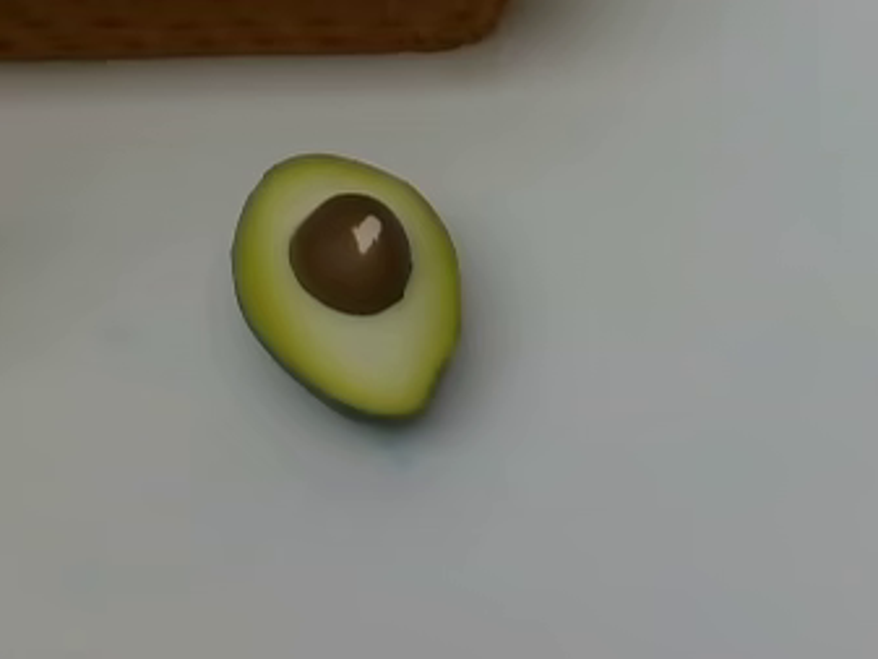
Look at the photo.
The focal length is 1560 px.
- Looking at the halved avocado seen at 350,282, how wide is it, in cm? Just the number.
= 7.0
